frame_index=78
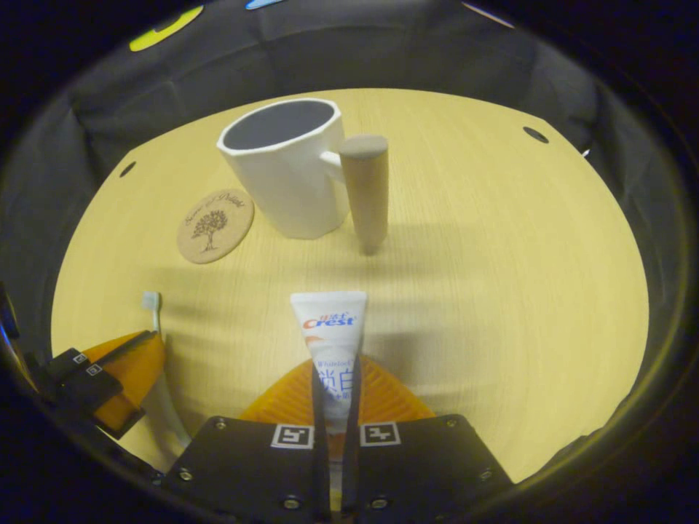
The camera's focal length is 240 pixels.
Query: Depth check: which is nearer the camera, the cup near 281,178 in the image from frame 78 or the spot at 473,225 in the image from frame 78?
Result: cup near 281,178 in the image from frame 78
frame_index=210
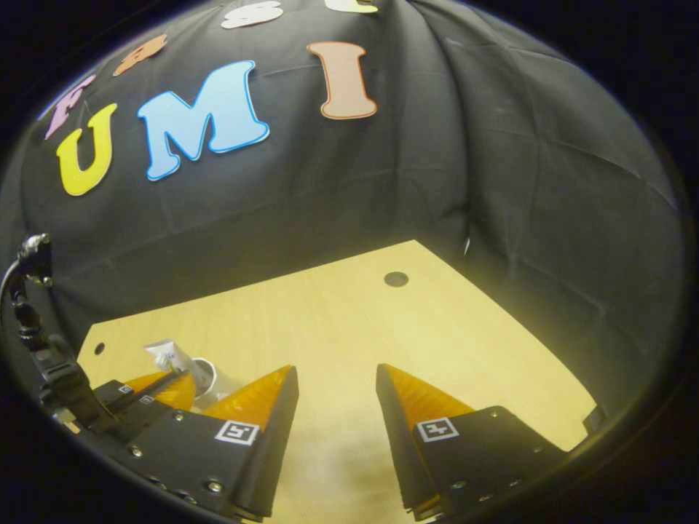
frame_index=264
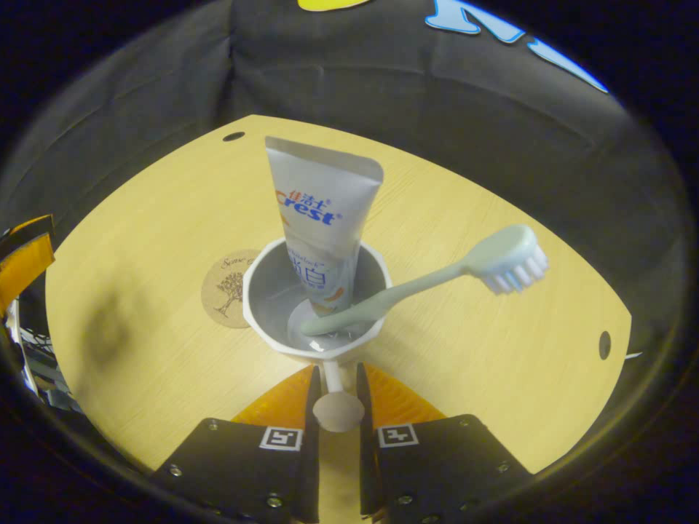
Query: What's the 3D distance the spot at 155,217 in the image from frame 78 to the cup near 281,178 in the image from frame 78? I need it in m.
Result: 0.237
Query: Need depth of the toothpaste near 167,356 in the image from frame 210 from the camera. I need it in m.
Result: 0.188
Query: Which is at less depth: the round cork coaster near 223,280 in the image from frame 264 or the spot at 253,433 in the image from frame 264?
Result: spot at 253,433 in the image from frame 264
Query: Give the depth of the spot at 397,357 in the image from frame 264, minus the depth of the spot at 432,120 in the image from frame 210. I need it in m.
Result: -0.341
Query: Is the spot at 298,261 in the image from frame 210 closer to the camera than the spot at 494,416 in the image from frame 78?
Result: Nope
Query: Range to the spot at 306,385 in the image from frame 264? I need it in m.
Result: 0.108
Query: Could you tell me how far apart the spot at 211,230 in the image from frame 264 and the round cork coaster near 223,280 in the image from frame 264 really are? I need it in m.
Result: 0.095
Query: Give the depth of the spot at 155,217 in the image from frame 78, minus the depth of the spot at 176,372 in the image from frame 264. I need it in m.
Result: 0.065
